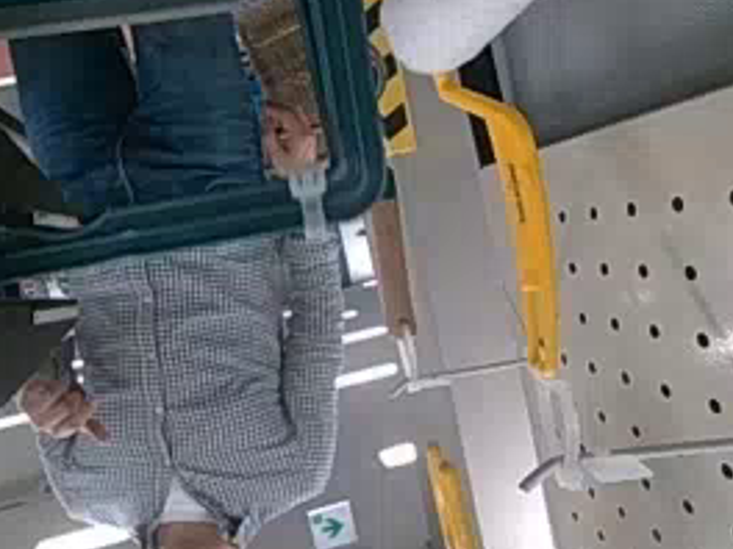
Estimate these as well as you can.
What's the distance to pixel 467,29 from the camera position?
193 mm.
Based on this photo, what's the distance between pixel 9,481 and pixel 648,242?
4261 mm.
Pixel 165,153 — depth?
804 mm.
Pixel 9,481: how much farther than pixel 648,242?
3301 mm.
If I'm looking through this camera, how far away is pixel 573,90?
355 mm.
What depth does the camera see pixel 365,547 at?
3050 mm.
